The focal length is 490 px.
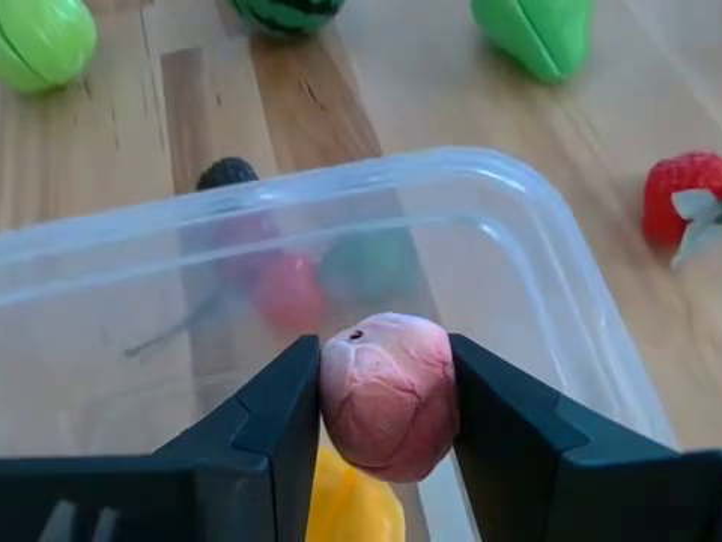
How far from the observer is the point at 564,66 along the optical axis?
20.6cm

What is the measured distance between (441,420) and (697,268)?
5.43 inches

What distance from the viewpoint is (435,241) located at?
0.183 metres

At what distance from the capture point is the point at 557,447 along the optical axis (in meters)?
0.062

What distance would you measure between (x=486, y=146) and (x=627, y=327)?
8.8 cm

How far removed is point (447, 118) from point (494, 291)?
82mm

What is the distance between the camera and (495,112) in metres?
0.211

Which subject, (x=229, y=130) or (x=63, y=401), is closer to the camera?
(x=63, y=401)

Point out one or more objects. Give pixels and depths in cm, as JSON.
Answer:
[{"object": "small pink ball", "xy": [388, 395], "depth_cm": 8.6}]

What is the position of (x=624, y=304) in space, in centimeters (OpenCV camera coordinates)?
(9.1, 1.2, 17.0)

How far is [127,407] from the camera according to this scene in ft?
0.530

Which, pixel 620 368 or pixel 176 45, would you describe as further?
pixel 176 45

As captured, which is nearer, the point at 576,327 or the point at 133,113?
the point at 576,327

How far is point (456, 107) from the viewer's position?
213mm

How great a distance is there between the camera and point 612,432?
0.216 ft

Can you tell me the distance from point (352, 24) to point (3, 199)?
0.588 ft

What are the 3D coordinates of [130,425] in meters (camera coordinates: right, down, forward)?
(-0.077, 0.051, 0.159)

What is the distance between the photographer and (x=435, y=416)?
0.088m
